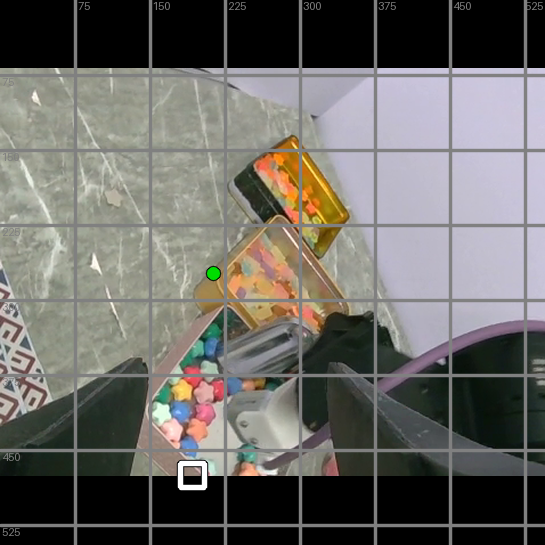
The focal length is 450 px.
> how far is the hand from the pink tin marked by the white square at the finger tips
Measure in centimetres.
30.6 centimetres
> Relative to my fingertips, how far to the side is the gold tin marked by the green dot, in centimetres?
4.6 centimetres left
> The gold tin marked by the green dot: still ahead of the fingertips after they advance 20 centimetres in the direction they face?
yep
